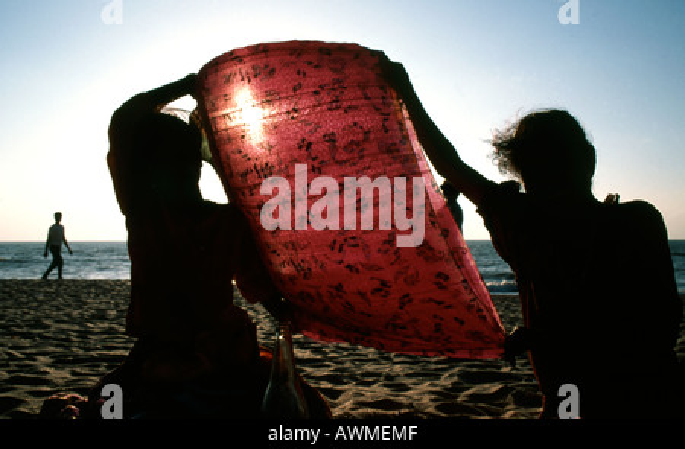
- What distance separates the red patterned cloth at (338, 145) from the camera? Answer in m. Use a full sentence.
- Relative to the camera, the red patterned cloth at (338, 145) sits at a depth of 1.56 metres.
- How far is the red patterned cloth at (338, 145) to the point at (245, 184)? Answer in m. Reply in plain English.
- Straight-line distance, the red patterned cloth at (338, 145) to the point at (245, 184): 0.32 metres.
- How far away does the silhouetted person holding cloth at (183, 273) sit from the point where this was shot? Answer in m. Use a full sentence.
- Relative to the camera, the silhouetted person holding cloth at (183, 273) sits at a depth of 1.62 metres.
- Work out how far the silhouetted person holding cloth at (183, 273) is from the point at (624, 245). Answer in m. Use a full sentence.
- The distance separating the silhouetted person holding cloth at (183, 273) and the point at (624, 245) is roughly 1.29 metres.
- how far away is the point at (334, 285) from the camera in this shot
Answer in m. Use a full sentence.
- Relative to the camera, the point at (334, 285) sits at a depth of 1.65 metres.
